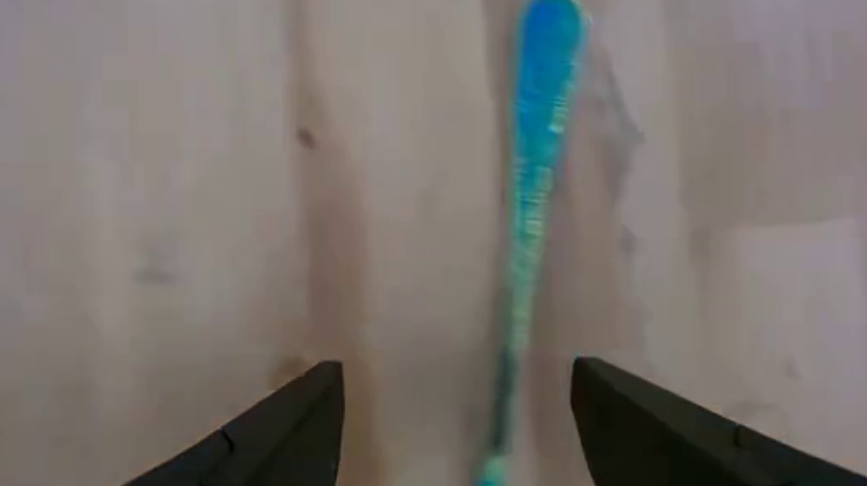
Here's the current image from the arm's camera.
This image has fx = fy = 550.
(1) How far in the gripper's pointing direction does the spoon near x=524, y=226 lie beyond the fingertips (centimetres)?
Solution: 2.8 centimetres
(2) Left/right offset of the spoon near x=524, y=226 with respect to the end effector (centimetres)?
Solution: right 1.8 centimetres
